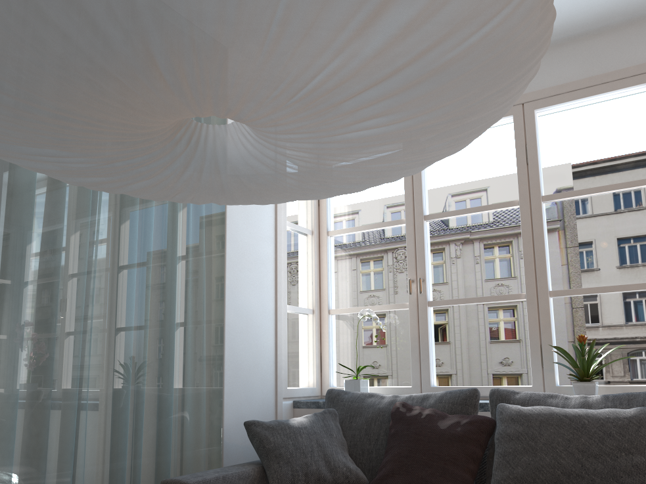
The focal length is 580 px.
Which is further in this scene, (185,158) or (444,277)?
(444,277)

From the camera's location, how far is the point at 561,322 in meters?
54.6

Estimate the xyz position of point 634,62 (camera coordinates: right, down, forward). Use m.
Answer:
(1.63, -0.94, 3.12)

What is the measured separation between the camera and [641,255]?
171 feet

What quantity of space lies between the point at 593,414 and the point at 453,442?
0.56 m

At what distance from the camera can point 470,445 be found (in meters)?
2.38

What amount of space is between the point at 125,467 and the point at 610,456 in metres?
1.90

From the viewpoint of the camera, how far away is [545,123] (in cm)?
2751

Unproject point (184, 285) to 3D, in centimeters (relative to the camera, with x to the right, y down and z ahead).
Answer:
(-67, 21, 280)

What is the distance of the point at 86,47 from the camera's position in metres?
0.94

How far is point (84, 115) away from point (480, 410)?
2381 millimetres

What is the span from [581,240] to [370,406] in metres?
58.2

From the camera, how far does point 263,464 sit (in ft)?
8.33

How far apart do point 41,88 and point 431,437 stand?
2042 mm

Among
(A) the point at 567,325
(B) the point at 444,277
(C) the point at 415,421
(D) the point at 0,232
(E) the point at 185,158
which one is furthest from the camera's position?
(B) the point at 444,277

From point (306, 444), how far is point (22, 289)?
1350 mm

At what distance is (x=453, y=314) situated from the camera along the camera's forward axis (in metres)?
60.9

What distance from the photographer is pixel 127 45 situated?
0.93 m

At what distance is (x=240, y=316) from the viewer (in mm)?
3130

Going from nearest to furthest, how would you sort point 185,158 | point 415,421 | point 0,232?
point 185,158
point 0,232
point 415,421

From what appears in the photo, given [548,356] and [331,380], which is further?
[331,380]

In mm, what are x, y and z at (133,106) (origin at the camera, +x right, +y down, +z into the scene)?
(-357, -253, 1111)

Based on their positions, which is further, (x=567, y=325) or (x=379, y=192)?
(x=567, y=325)
